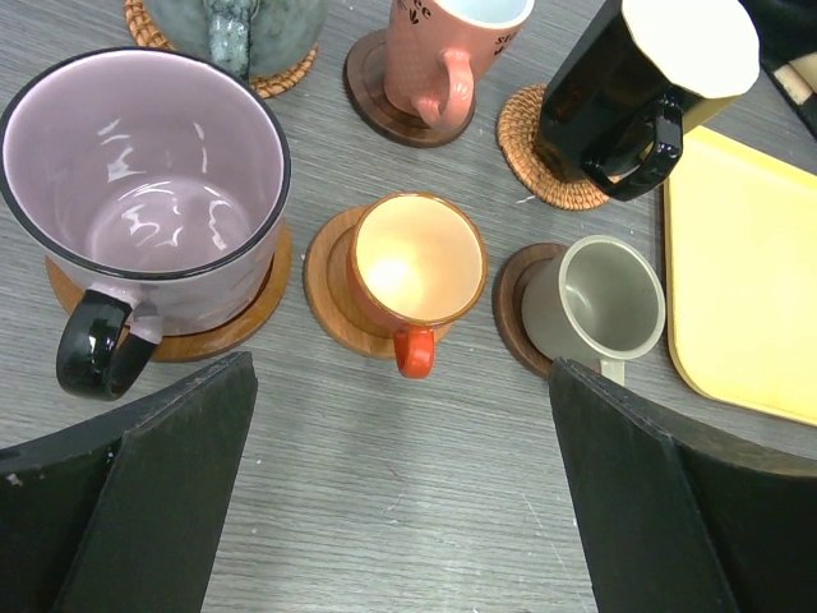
Question: Is the tiny orange cup located at [418, 258] over 4 centimetres wide? Answer in JSON.
Answer: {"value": true}

Question: Getting the tiny orange cup located at [418, 258] to the purple mug means moving it which way on screen, right or left? Answer in JSON.
Answer: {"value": "left"}

Question: Seen from the wrist camera, is moving the black cup located at [614, 120] toward the purple mug a move to the right or to the left? Answer in JSON.
Answer: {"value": "left"}

Question: Against the square yellow tray located at [738, 204], is the black cup located at [614, 120] positioned right or left in this shot? Answer in JSON.
Answer: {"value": "left"}

